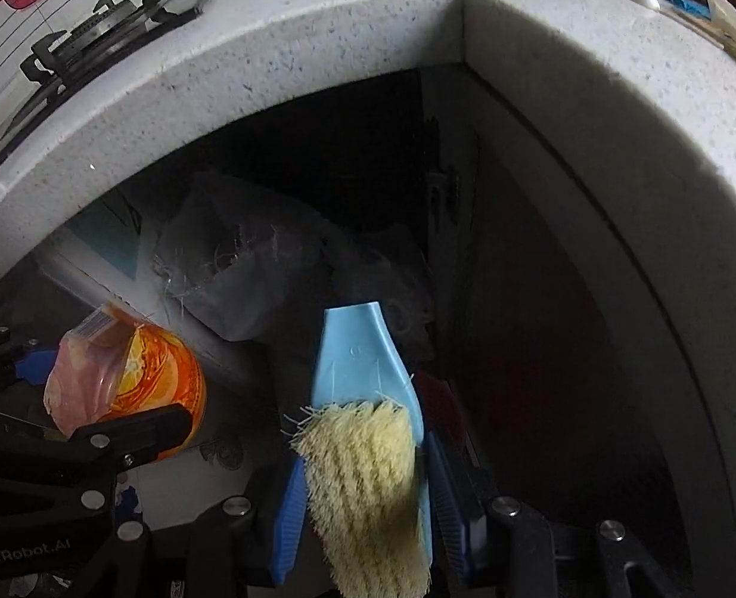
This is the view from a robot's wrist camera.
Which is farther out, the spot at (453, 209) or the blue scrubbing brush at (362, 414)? That would be the spot at (453, 209).
